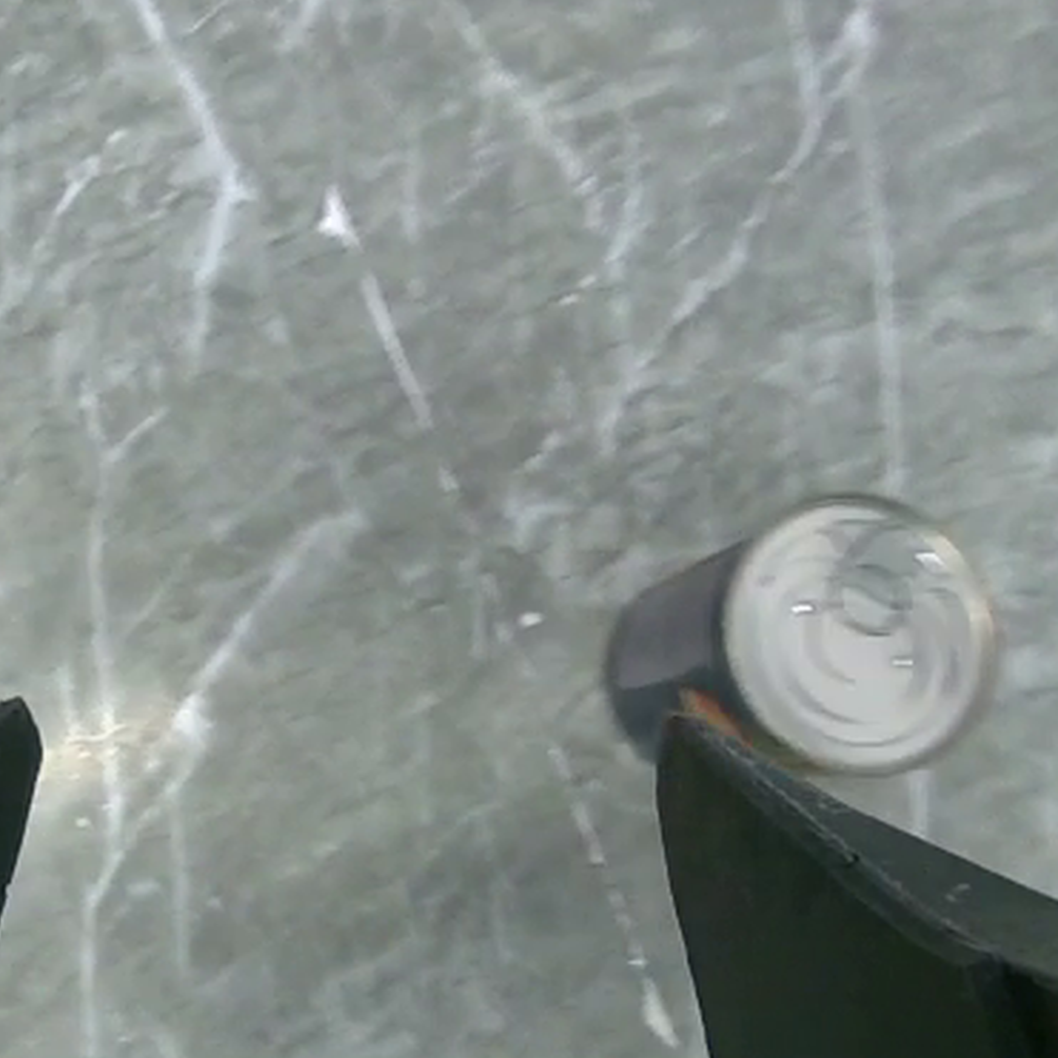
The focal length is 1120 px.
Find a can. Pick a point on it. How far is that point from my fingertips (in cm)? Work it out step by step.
Where the fingertips would meet: at (339, 739), depth ≈ 14.9 cm
Can: at (834, 640), depth ≈ 28.9 cm
Ahead = object depth − fingertip depth = 28.9 − 14.9 = 14.0 cm
Right of the fingertips ≈ 12.3 cm
Down from the fingertips ≈ -0.9 cm
Total distance = √(ahead² + right² + down²) = √(14.0² + 12.3² + (-0.9)²) = 18.7 cm
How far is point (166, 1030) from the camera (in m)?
0.355
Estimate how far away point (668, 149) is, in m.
0.429
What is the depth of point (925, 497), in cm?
41.6
